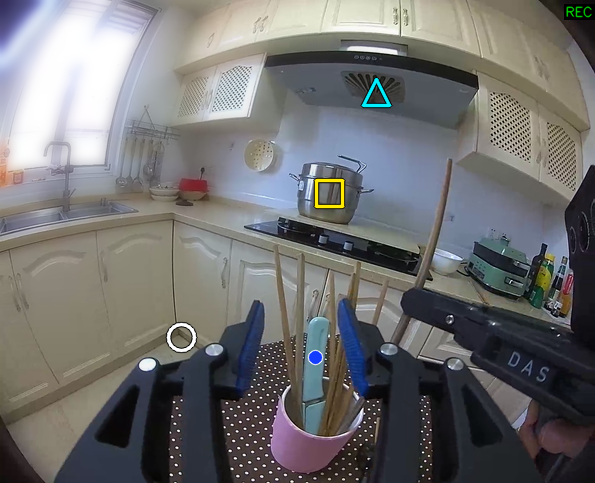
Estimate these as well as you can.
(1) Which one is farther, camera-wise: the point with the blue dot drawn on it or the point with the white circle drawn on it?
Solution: The point with the white circle drawn on it.
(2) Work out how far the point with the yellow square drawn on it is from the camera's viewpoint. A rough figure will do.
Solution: About 0.89 meters.
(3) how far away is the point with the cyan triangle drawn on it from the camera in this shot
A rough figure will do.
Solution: About 0.83 meters.
